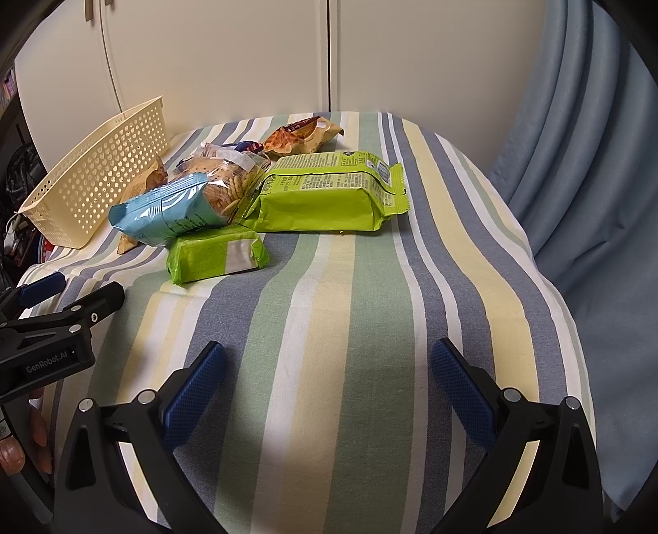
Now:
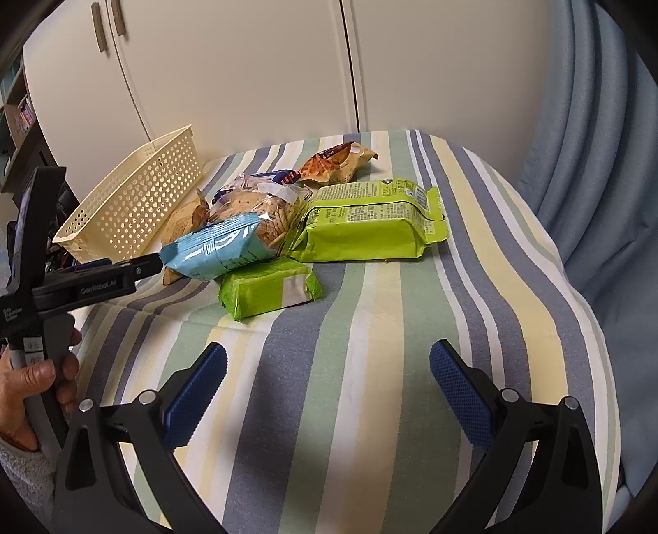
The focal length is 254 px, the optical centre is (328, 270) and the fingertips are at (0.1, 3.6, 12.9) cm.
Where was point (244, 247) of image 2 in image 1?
[190, 208]
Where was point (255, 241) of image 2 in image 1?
[203, 203]
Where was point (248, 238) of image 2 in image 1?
[194, 198]
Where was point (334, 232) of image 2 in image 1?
[288, 200]
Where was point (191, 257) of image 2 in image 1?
[139, 218]
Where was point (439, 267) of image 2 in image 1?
[397, 242]
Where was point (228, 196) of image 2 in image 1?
[188, 164]
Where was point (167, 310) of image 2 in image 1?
[114, 276]
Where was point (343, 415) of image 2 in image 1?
[278, 390]
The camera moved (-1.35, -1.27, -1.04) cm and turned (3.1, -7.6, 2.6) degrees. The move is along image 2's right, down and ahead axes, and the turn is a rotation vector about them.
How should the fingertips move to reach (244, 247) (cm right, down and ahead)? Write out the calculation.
In image 1: (190, 208)
Lens distortion: too large to triangulate
Estimated depth ≈ 16.6 cm
Right of the camera ≈ -5.7 cm
Down from the camera ≈ -1.6 cm
Offset = (right, down, depth) - fingertips = (-5.7, -1.6, 16.6) - (0.1, 3.6, 12.9) = (-5.8, -5.2, 3.7) cm
Between the fingers? no
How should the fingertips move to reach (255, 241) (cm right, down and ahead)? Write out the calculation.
In image 1: (203, 203)
Lens distortion: too large to triangulate
Estimated depth ≈ 16.8 cm
Right of the camera ≈ -5.0 cm
Down from the camera ≈ -2.0 cm
Offset = (right, down, depth) - fingertips = (-5.0, -2.0, 16.8) - (0.1, 3.6, 12.9) = (-5.1, -5.6, 3.9) cm
Between the fingers? no
